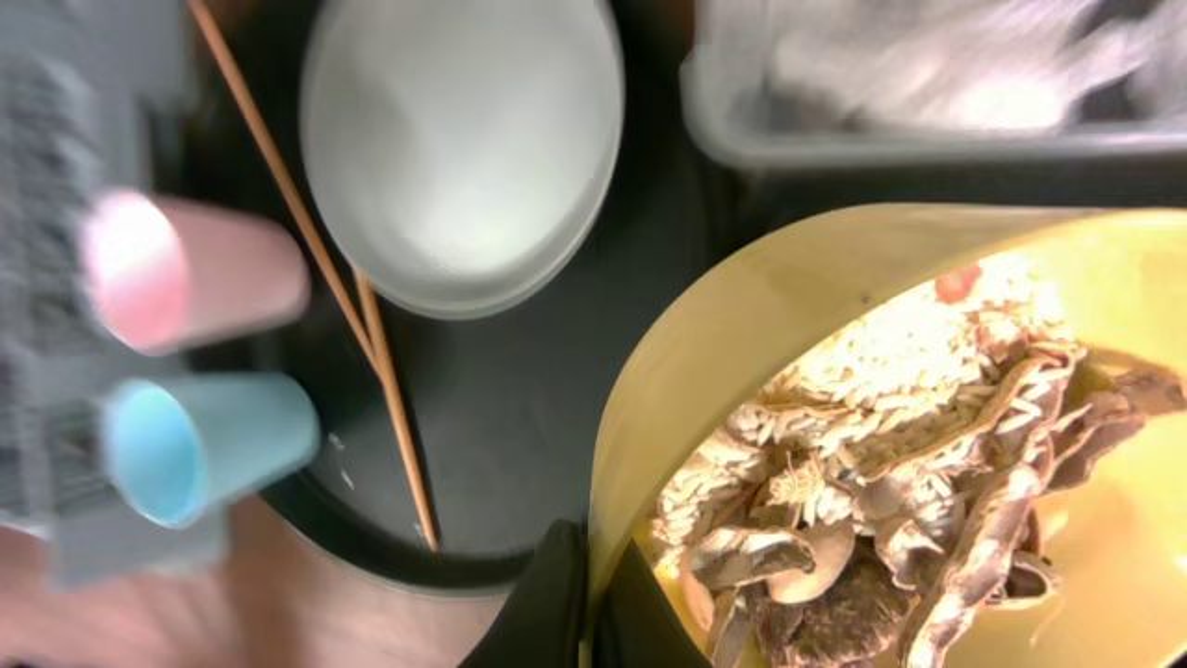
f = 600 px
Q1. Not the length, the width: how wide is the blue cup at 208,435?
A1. about 7.1 cm

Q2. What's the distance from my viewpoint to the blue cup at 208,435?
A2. about 30.1 cm

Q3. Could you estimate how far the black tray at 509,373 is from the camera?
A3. about 31.7 cm

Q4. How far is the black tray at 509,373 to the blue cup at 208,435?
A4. about 15.3 cm

